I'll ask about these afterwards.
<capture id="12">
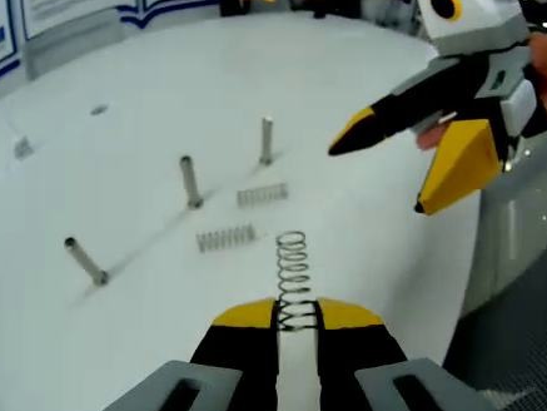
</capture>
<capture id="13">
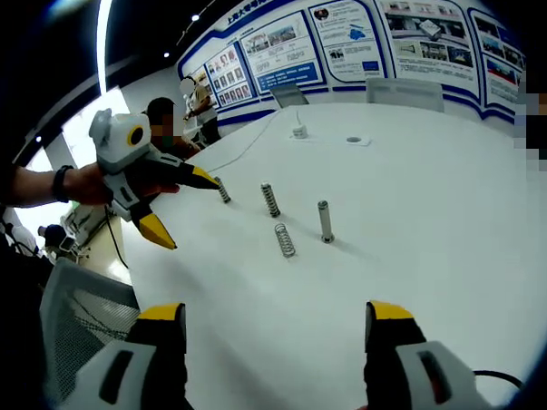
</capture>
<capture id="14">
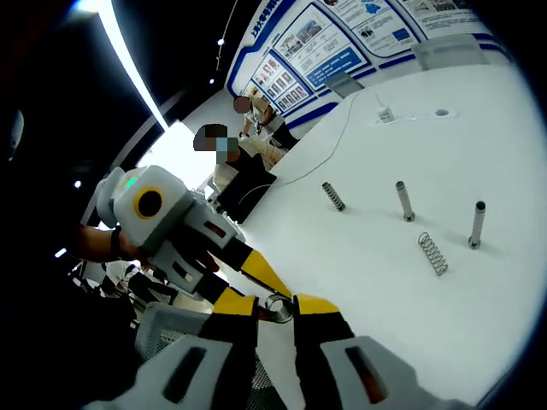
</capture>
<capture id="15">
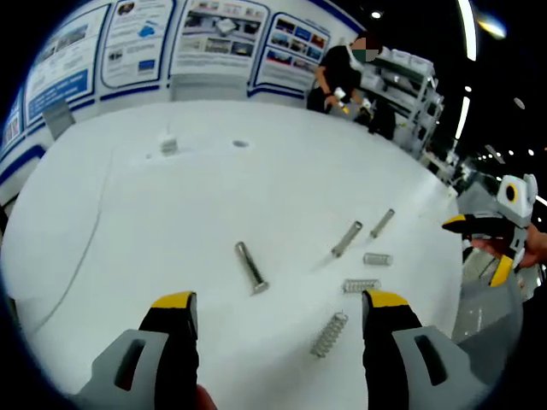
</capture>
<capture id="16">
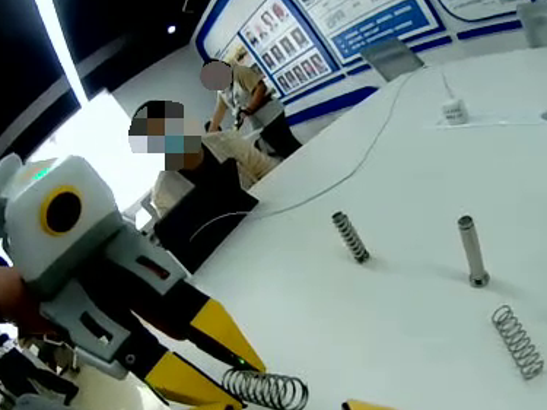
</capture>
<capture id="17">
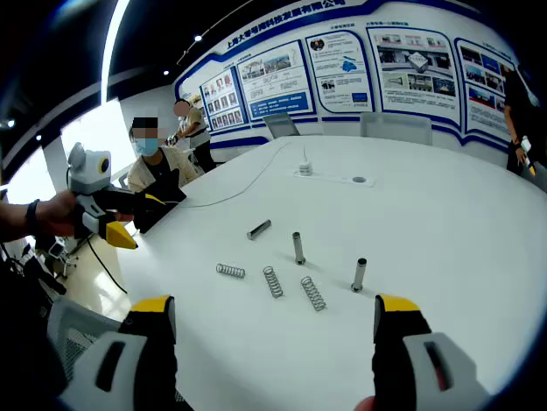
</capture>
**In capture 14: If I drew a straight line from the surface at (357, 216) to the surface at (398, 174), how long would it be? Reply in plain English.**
Close to 10.9 cm.

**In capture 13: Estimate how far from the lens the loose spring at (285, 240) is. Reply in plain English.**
It's about 24.8 cm away.

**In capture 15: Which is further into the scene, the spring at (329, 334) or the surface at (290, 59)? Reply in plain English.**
Farther: the surface at (290, 59)

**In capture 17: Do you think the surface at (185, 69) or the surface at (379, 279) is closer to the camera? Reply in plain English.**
Going with the surface at (379, 279).

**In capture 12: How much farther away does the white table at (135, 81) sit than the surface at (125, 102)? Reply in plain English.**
6.3 cm, approximately.

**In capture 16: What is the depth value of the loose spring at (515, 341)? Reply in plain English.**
Maybe 13.2 cm.

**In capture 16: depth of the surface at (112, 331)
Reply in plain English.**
Roughly 13.6 cm from the viewpoint.

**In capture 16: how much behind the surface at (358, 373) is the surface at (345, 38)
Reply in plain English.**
Approximately 227.7 cm.

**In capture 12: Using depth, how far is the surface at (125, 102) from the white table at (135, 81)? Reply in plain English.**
Approximately 10.1 cm.

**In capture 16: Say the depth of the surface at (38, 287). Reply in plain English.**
Close to 13.2 cm.

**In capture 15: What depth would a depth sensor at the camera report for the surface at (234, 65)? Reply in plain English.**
It's 150.5 cm away.

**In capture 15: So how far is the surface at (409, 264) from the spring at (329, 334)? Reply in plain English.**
The distance is about 21.6 cm.

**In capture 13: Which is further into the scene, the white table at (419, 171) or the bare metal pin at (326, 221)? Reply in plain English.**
It would be the white table.

